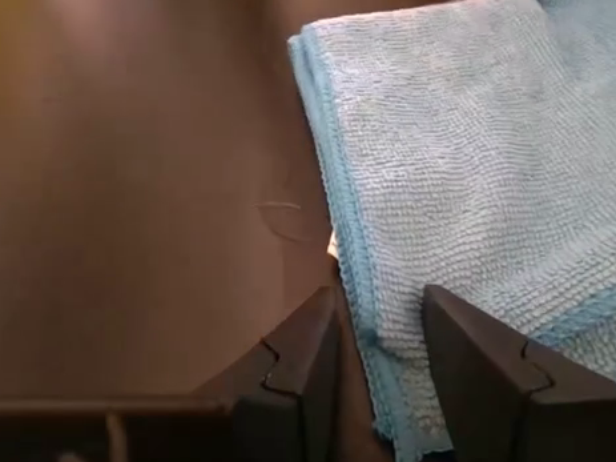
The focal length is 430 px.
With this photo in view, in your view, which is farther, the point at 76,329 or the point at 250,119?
the point at 250,119

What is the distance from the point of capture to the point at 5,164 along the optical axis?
0.151 metres

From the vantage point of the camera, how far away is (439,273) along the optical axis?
0.116m

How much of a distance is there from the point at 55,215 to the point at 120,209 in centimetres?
2.0

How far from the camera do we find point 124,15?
0.641 ft

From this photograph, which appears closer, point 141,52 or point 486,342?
point 486,342

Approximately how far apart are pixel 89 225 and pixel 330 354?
8.8 cm

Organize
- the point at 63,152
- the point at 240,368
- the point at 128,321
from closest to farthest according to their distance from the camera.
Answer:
the point at 240,368 < the point at 128,321 < the point at 63,152

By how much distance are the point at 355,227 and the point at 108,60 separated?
129mm

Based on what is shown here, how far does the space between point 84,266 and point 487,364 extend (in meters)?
0.109

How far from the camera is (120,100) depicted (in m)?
0.165

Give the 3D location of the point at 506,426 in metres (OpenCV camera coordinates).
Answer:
(0.030, 0.029, 0.062)

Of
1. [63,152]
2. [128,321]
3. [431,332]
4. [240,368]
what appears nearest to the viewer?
[240,368]

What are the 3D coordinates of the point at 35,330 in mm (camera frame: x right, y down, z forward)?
(-70, 26, 117)

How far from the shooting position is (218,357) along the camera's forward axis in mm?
108

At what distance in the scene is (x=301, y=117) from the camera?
0.156m

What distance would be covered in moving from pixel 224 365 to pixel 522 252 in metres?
0.087

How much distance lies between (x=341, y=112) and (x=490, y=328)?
0.291 feet

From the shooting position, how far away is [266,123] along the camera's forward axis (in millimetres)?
156

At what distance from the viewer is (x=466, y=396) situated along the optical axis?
0.076 meters

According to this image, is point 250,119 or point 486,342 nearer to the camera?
point 486,342

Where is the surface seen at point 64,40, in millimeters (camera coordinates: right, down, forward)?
(-102, -80, 189)

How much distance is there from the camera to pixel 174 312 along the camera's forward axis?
0.116 meters
